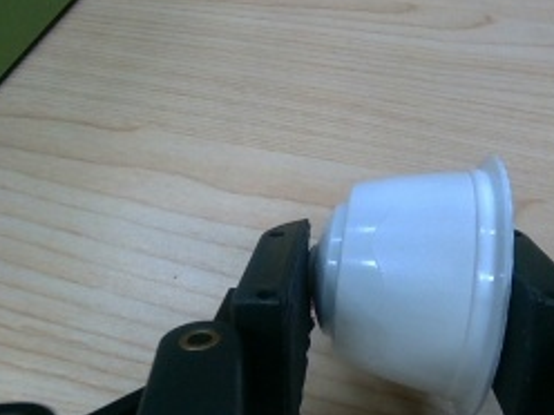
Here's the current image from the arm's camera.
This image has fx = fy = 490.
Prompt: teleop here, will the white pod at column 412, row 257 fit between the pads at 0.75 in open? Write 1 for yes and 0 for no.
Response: 0

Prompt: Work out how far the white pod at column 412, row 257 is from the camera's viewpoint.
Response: 8.2 cm

